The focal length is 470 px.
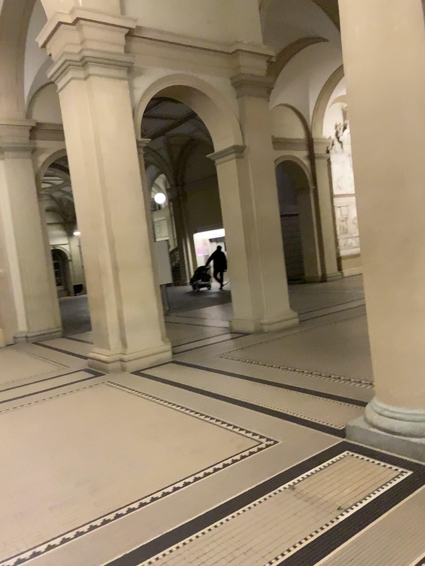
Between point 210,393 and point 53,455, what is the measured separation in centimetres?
164

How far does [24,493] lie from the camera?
312 cm

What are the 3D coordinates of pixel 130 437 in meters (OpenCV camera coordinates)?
(-0.67, 1.32, 3.88)

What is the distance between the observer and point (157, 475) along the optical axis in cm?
317

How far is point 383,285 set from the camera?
10.2ft

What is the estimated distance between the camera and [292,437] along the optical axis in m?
3.49

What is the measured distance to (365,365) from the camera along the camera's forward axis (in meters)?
4.93

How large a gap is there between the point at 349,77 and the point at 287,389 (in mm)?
2870

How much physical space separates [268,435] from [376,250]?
1609 mm

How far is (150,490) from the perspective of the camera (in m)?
2.97

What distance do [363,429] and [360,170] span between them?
178 cm

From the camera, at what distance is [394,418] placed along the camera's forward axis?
123 inches

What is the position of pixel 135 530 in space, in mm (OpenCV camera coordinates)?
(-414, 1376, 2553)

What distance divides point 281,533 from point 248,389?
2422 mm

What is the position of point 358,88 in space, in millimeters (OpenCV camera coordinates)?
(955, -1224, 3062)

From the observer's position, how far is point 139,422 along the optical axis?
4211mm

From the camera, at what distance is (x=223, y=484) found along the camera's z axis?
2.93m

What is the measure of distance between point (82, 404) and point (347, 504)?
3.17 m
